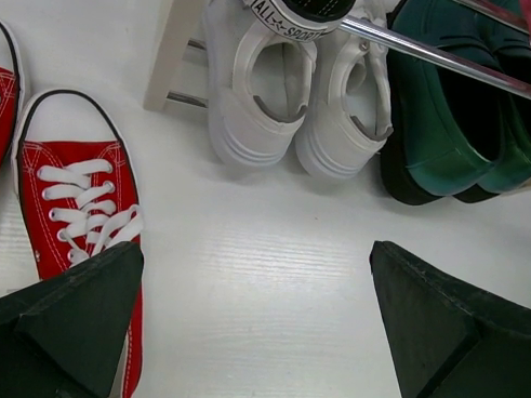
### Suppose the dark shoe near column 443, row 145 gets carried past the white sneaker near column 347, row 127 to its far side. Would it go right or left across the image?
left

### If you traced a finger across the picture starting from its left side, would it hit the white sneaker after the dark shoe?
no

